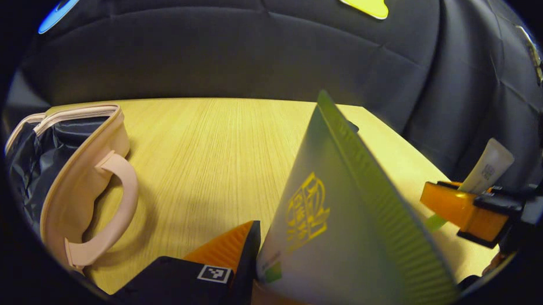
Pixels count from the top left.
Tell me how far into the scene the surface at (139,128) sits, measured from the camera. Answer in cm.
28

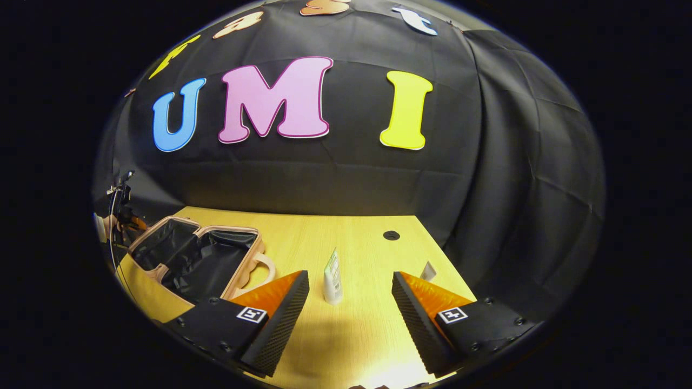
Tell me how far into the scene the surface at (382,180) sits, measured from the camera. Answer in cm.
57

